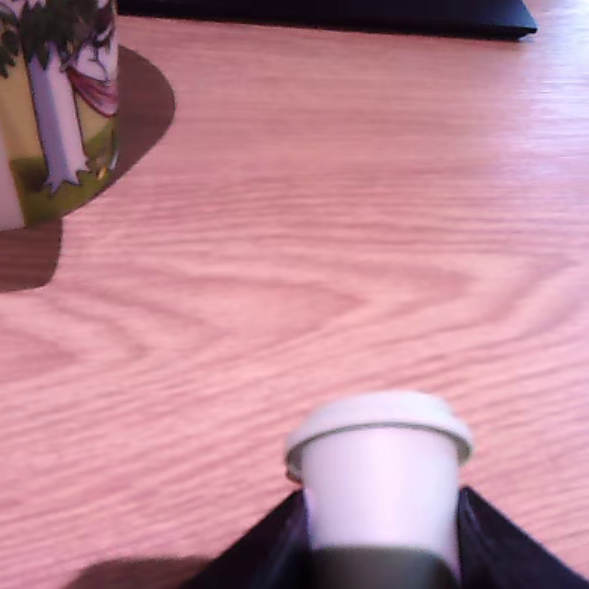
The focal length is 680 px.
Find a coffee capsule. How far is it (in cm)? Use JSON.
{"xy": [378, 488], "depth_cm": 11.4}
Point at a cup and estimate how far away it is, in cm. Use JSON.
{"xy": [2, 98], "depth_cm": 14.9}
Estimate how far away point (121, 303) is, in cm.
17.2
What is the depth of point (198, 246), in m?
0.189
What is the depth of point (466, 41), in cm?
29.2
